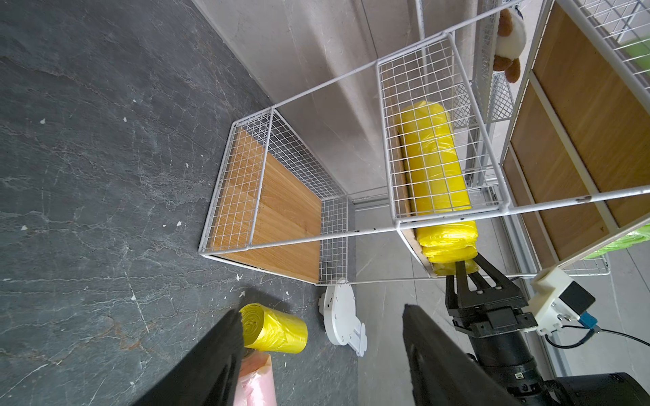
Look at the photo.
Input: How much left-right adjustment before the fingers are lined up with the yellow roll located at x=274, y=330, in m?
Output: 0.067 m left
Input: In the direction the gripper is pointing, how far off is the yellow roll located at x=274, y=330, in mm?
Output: 133 mm
